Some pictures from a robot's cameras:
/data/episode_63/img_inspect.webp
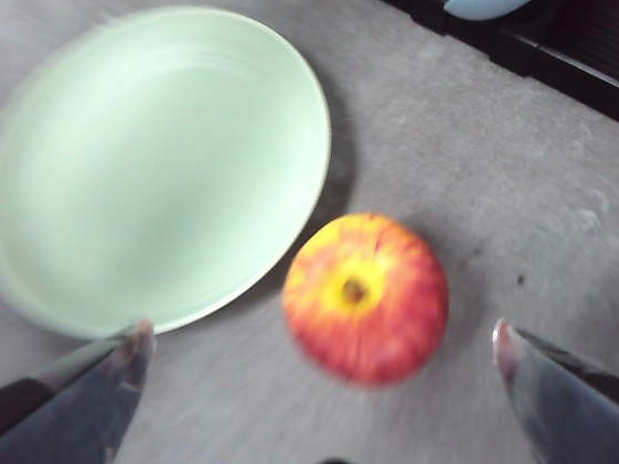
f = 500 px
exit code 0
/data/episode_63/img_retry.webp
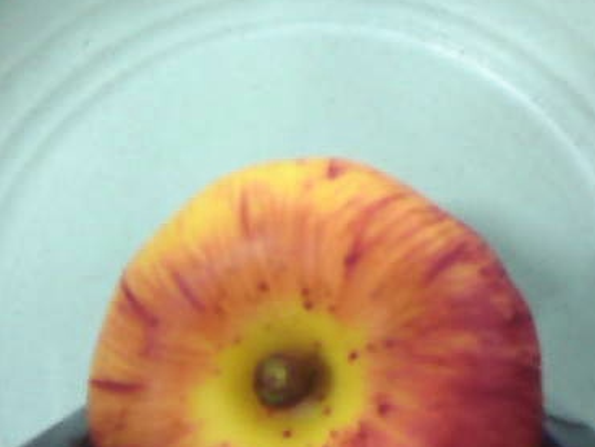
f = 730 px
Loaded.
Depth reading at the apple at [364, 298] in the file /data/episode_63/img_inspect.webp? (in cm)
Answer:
19.6 centimeters.
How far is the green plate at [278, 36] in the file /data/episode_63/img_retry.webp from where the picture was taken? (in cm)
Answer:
18.4 centimeters.
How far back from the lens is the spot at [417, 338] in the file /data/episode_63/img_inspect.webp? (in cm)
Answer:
18.6 centimeters.
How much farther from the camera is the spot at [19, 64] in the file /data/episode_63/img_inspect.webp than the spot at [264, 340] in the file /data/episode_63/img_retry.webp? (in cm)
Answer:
26.5 centimeters.
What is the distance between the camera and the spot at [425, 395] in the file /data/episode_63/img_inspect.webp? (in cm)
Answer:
23.4 centimeters.
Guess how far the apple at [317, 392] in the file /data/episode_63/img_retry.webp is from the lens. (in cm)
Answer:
9.2 centimeters.
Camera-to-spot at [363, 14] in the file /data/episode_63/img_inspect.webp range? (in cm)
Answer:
32.0 centimeters.
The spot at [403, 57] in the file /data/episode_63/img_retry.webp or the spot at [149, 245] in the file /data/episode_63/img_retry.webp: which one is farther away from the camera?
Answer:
The spot at [403, 57] in the file /data/episode_63/img_retry.webp.
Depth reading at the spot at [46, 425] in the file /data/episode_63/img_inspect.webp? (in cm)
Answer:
8.9 centimeters.
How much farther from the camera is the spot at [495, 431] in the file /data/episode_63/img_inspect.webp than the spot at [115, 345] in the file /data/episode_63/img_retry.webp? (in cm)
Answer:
12.6 centimeters.
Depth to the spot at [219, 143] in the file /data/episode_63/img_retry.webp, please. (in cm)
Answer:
17.9 centimeters.
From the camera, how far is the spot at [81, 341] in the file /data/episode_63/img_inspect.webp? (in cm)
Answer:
27.5 centimeters.
